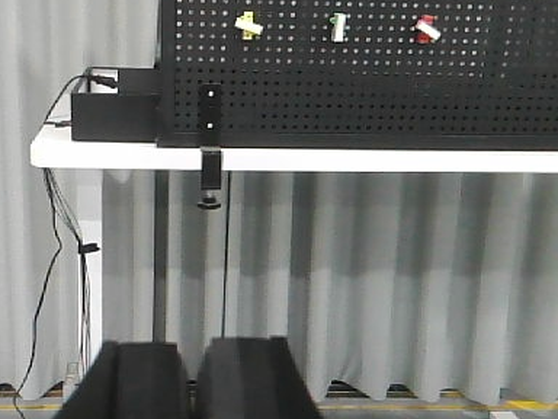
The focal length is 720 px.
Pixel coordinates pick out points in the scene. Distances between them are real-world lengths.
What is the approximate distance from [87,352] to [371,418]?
3.106 ft

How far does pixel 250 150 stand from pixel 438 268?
3.406 ft

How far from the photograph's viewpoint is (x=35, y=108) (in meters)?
1.683

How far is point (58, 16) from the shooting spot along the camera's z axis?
1.649 m

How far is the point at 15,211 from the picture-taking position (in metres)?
1.723

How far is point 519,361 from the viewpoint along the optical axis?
2.120 meters

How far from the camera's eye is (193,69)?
1.006m

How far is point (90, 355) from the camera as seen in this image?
1.305 m

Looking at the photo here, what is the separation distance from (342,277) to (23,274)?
832 millimetres

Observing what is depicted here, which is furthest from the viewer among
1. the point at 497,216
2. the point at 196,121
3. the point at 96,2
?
the point at 497,216

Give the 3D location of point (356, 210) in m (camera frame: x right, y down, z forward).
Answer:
(0.198, 0.002, 1.893)

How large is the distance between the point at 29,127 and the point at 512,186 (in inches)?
47.79

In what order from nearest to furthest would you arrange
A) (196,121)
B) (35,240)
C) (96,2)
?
(196,121) < (96,2) < (35,240)

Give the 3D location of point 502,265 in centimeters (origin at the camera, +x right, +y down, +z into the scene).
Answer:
(57.7, 14.6, 197.1)

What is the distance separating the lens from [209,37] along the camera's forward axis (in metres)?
0.998

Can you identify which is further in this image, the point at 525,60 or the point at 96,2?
the point at 96,2

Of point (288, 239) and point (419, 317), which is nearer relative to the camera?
point (288, 239)

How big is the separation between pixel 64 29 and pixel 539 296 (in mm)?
1421

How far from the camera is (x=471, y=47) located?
1.074 metres

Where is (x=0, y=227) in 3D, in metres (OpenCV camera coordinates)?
(-0.701, 0.046, 1.746)

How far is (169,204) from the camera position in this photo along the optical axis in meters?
1.758

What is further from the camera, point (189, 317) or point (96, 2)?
point (189, 317)

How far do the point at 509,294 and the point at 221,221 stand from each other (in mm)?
804
